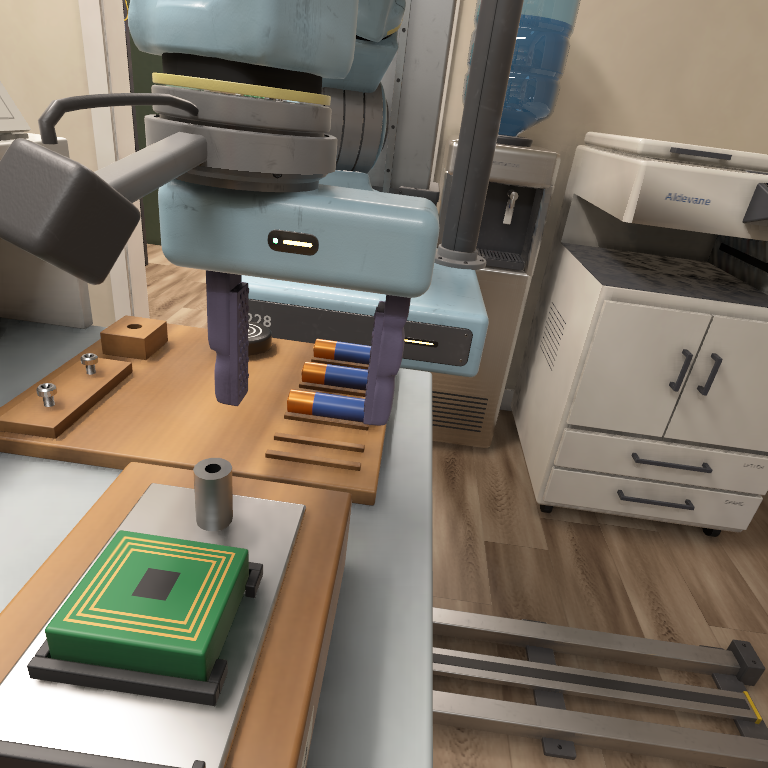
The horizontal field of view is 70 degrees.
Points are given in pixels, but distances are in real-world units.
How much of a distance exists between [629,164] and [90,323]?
120.9cm

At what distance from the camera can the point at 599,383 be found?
1.376 metres

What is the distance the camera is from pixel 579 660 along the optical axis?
1.205 metres

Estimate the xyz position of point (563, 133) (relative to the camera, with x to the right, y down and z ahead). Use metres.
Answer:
(0.578, -0.807, 1.749)

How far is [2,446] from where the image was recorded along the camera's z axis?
0.274 m

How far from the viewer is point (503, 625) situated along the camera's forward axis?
1.216m

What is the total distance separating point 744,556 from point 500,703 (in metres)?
0.983

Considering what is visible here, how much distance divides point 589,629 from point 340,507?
4.263 ft

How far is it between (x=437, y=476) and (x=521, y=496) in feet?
0.884

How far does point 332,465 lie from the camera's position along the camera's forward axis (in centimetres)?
28.1

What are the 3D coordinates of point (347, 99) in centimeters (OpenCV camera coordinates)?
(-3.9, -30.8, 58.7)

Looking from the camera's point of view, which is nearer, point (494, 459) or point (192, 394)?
point (192, 394)

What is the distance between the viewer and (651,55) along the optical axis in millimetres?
1637

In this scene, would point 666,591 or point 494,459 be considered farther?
point 494,459

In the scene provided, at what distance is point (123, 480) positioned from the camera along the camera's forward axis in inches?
8.23

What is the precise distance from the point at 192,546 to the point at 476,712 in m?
1.070

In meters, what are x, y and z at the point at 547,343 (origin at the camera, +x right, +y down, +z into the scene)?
(0.512, -0.127, 1.700)

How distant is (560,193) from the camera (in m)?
1.831

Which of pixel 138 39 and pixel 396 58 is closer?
pixel 138 39

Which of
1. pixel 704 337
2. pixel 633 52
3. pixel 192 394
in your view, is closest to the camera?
pixel 192 394

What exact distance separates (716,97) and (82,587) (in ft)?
6.907

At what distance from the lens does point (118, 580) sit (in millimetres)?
147

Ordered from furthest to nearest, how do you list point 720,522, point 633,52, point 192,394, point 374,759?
point 633,52 > point 720,522 > point 192,394 > point 374,759
